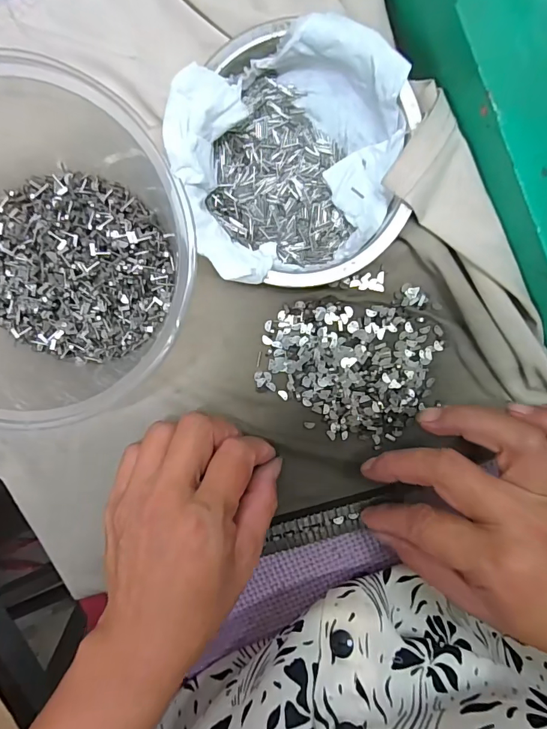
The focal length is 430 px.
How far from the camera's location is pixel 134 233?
23.1 centimetres

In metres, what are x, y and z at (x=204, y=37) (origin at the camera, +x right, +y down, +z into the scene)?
(-0.037, -0.172, 0.234)

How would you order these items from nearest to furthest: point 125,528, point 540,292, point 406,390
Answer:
point 125,528 → point 540,292 → point 406,390

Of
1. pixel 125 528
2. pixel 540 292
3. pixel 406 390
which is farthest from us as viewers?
pixel 406 390

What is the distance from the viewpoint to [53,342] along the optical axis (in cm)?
23.6

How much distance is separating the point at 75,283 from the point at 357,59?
178 mm

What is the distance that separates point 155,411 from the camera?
244mm

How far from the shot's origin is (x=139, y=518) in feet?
0.629

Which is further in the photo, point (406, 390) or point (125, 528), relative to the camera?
point (406, 390)

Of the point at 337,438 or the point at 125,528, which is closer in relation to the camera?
the point at 125,528

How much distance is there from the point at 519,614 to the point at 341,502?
0.098 metres

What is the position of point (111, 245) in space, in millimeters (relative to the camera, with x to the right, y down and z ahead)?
(-85, -62, 228)

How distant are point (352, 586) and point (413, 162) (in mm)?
223

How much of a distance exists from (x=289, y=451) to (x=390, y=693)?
0.430 feet

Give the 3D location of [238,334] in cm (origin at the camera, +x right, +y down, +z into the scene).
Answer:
(-2.0, -1.7, 24.6)

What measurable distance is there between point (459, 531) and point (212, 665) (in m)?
0.181

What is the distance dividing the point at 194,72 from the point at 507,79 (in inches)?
5.54

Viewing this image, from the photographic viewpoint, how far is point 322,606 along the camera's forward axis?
222 millimetres

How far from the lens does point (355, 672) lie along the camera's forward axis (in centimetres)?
20.9

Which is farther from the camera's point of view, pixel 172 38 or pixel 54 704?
pixel 172 38

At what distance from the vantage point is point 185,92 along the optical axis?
0.207 metres

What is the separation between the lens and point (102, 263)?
8.98 inches

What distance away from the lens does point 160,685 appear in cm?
18.8
